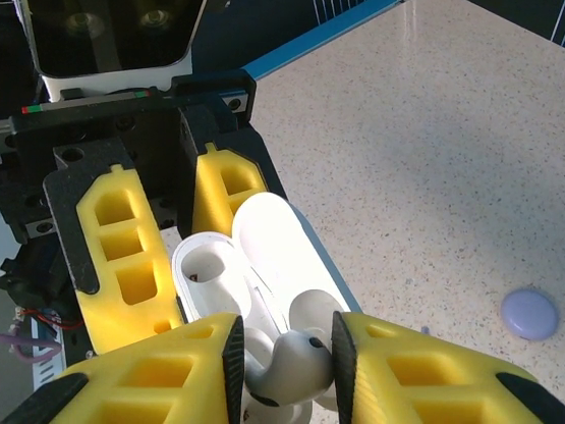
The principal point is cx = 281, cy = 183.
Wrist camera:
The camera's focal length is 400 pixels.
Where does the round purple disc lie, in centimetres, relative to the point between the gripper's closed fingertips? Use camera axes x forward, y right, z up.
(29.2, 24.1, -9.3)

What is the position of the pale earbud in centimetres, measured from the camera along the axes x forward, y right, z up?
(8.3, 0.4, -4.0)

